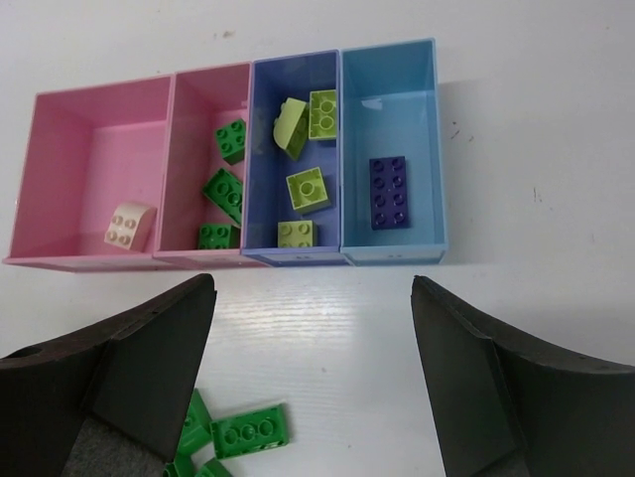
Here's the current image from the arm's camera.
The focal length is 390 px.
Q1. Checking: how far is the green brick located at 256,431 from the blue tray located at 389,94, in metres?
A1. It comes to 0.321 meters.

Q2. How wide do my fingers need to spread to hold the green brick located at 256,431, in metres?
A2. Around 0.031 meters, I'd say.

Q3. Can I get the width of the purple brick located at 389,188, in metres?
A3. 0.031 meters, roughly.

Q4. Actual length of the purple brick located at 389,188, please. Use metres.
A4. Approximately 0.062 meters.

